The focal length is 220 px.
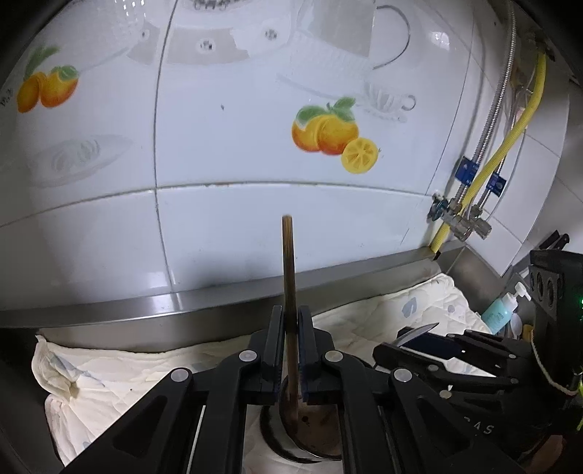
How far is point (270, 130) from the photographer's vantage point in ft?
0.475

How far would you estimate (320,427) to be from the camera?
5.05 inches

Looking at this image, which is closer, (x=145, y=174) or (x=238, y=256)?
(x=145, y=174)

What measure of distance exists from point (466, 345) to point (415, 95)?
0.790 ft

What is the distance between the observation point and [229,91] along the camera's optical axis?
0.372 feet

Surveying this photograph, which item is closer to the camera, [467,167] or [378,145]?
[378,145]

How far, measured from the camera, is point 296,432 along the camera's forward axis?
125 millimetres

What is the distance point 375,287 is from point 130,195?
0.333 meters

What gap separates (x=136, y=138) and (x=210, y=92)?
0.185ft

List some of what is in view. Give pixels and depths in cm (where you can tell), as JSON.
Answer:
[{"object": "blue soap bottle", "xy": [501, 310]}, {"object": "round metal holder cup", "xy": [310, 430], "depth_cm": 12.6}, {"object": "dark wooden chopstick", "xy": [289, 277]}]

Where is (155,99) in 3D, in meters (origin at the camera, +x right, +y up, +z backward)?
(-0.084, 0.095, -0.095)

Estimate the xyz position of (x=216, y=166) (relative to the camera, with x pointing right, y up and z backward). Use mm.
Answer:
(-54, 62, -146)

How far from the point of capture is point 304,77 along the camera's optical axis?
124 mm

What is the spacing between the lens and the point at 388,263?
318mm

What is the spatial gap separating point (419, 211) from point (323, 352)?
303mm

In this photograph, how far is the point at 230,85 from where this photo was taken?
0.364 ft

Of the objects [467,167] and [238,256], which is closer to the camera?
[238,256]

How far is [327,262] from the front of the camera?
0.277 m
